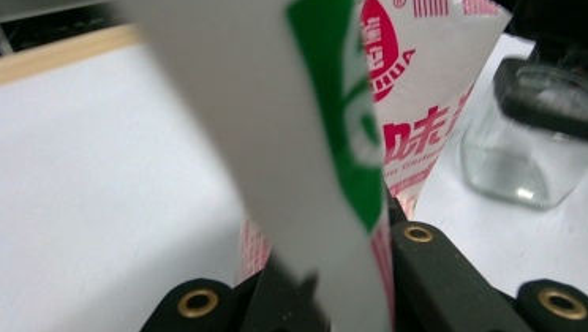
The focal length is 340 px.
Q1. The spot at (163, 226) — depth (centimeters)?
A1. About 21.7 centimeters from the camera.

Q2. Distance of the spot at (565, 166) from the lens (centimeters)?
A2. The spot at (565, 166) sits about 21.5 centimeters away.

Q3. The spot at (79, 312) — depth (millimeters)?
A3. Looks like 176 millimeters.

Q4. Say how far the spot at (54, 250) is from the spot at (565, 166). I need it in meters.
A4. Around 0.317 meters.

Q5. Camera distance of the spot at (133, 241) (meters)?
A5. The depth is 0.209 meters.

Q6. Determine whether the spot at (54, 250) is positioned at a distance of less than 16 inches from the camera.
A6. yes

